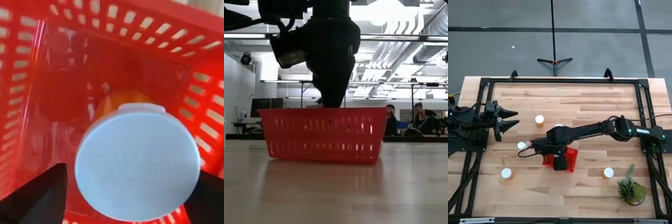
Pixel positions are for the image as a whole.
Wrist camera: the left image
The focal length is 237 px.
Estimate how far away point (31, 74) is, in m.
0.138
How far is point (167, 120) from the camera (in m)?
0.074
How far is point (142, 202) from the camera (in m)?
0.084
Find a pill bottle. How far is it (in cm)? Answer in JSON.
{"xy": [136, 169], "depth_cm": 8.0}
